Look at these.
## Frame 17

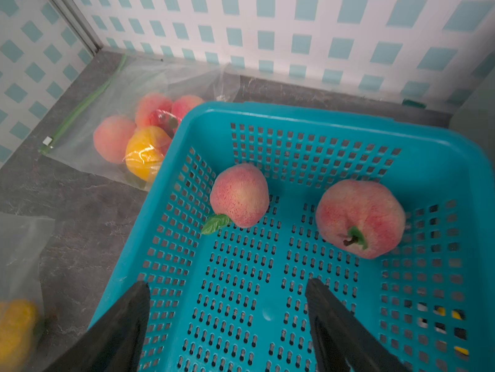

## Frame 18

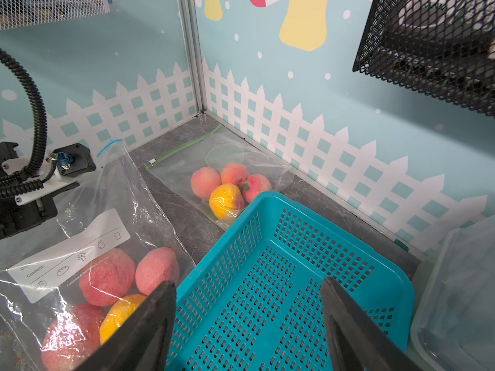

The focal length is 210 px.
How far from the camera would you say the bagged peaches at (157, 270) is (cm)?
Along the camera's viewing axis, the bagged peaches at (157, 270) are 35.0 centimetres out.

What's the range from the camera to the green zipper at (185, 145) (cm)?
Looking through the camera, the green zipper at (185, 145) is about 61.8 centimetres away.

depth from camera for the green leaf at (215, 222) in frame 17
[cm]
From the look of it, the green leaf at (215, 222) in frame 17 is 26.1 centimetres from the camera.

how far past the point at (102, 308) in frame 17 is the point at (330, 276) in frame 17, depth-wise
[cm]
How much farther the point at (330, 276) in frame 17 is than the point at (102, 308) in frame 17 from the camera: 9.1 centimetres.

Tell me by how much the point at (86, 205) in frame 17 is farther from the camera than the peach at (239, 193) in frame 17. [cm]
How much farther the point at (86, 205) in frame 17 is than the peach at (239, 193) in frame 17 from the camera: 9.1 centimetres.

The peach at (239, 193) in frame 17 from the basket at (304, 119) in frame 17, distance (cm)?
The estimated distance from the basket at (304, 119) in frame 17 to the peach at (239, 193) in frame 17 is 9.5 centimetres.

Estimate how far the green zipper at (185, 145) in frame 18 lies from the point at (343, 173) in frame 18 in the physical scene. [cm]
In the real scene, the point at (343, 173) in frame 18 and the green zipper at (185, 145) in frame 18 are separated by 44.4 centimetres, point to point.

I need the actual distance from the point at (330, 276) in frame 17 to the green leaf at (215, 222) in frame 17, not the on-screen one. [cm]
Measured in 3D, the distance from the point at (330, 276) in frame 17 to the green leaf at (215, 222) in frame 17 is 14.5 centimetres.

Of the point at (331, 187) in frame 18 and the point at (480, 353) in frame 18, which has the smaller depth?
In the comparison between the point at (331, 187) in frame 18 and the point at (480, 353) in frame 18, the closer to the camera is the point at (480, 353) in frame 18.

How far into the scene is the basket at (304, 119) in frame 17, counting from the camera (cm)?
The depth at the basket at (304, 119) in frame 17 is 21.0 centimetres.

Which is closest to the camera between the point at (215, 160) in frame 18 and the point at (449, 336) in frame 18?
Of the point at (215, 160) in frame 18 and the point at (449, 336) in frame 18, the shallower in depth is the point at (449, 336) in frame 18.

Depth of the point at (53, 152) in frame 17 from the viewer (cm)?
The estimated depth of the point at (53, 152) in frame 17 from the camera is 35.3 centimetres.

